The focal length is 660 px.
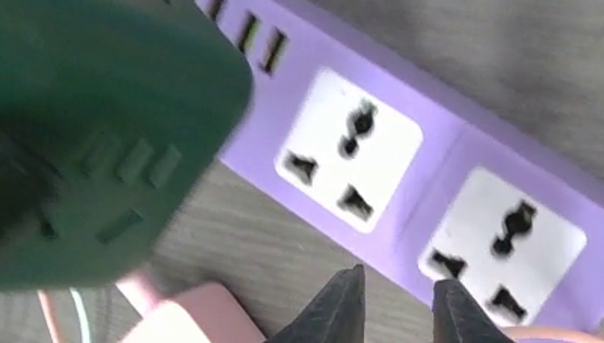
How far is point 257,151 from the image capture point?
0.633 ft

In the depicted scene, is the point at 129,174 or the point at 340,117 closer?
the point at 129,174

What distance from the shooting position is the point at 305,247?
0.737 feet

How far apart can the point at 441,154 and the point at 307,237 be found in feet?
0.235

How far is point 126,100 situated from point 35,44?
1.7 cm

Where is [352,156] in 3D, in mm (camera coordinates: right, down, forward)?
(14, -4, 179)

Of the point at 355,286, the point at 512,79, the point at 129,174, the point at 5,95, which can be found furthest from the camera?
the point at 512,79

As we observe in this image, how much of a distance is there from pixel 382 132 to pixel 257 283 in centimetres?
8.8

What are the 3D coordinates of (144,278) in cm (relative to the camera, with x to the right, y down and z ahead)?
(-5.5, 3.9, 24.3)

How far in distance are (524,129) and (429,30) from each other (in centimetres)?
4.1

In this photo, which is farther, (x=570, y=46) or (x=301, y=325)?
(x=570, y=46)

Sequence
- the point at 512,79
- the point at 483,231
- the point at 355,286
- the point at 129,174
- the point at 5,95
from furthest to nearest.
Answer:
1. the point at 512,79
2. the point at 483,231
3. the point at 355,286
4. the point at 129,174
5. the point at 5,95

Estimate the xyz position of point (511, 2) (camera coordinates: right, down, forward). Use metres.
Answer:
(0.060, -0.048, 0.182)

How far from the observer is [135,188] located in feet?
0.382

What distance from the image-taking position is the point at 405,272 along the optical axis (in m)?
0.176

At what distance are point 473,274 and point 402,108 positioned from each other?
0.156 feet

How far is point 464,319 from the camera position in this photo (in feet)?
0.354

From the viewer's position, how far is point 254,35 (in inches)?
7.45

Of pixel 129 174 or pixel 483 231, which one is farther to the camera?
pixel 483 231

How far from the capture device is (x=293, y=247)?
0.745 feet

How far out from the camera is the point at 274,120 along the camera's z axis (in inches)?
7.43

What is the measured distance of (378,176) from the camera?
0.176m

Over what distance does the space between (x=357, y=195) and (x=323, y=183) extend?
0.010 metres
